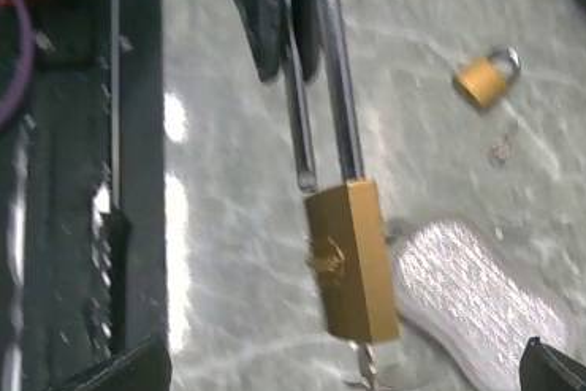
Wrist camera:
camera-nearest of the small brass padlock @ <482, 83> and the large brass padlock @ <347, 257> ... the large brass padlock
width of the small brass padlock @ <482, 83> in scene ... 3.5 cm
